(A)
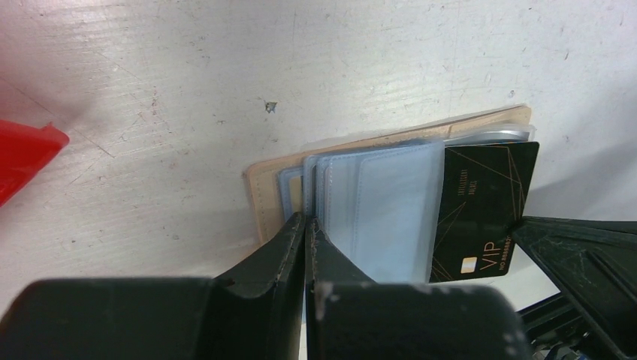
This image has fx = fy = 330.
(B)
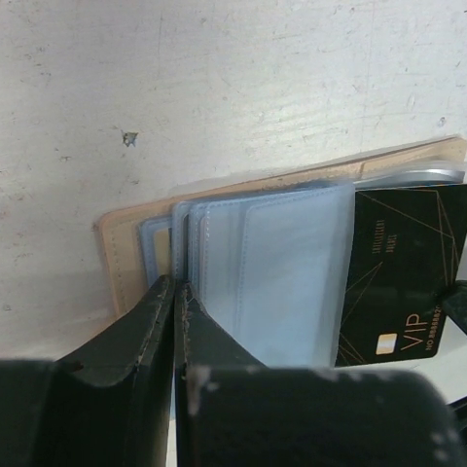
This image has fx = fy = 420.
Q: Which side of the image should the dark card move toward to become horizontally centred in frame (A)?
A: Left
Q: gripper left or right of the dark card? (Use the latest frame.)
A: Left
